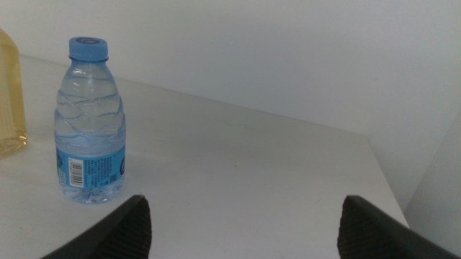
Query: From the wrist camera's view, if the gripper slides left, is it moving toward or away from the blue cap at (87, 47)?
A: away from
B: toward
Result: B
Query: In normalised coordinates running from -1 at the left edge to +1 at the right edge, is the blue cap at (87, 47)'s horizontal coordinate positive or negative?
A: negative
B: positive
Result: A
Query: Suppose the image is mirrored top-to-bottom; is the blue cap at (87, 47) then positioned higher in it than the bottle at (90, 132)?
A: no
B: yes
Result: A
